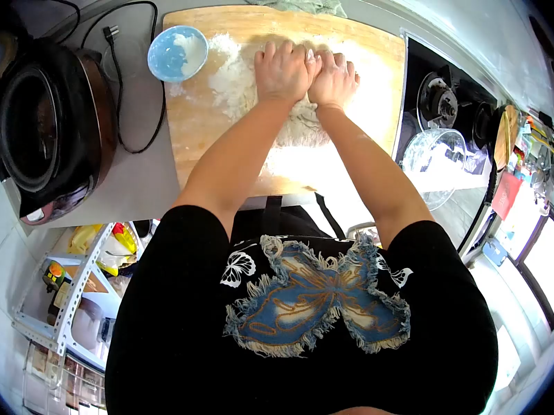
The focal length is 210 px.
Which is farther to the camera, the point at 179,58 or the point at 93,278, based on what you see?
the point at 93,278

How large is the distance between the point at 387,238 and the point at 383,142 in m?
0.339

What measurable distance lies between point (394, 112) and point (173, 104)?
0.538 metres

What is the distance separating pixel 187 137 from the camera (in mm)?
408

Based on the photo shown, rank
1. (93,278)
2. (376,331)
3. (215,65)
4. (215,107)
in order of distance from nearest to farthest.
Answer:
(376,331), (215,65), (215,107), (93,278)

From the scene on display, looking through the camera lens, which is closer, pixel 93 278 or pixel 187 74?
pixel 187 74

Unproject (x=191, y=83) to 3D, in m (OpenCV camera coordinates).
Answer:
(-0.166, -0.245, 0.343)

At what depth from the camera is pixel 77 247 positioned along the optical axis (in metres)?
0.518

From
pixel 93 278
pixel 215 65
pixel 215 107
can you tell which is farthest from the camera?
pixel 93 278

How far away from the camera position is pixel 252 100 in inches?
14.41

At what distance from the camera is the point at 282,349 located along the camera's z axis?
0.435 ft

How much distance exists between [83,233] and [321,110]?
2.868 feet

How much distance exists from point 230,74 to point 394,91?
0.409 meters

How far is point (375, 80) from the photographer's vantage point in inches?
16.73

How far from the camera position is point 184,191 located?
0.768 ft

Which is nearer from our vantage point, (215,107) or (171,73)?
(171,73)

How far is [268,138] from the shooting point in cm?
32.3

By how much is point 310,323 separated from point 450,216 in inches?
73.03

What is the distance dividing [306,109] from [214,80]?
19.0cm

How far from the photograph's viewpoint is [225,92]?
0.374 m

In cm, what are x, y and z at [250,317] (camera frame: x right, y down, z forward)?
(-2.1, 9.0, 15.5)

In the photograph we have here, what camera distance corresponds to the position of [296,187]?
0.540 meters

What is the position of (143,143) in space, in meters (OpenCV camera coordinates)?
(-0.300, -0.146, 0.395)
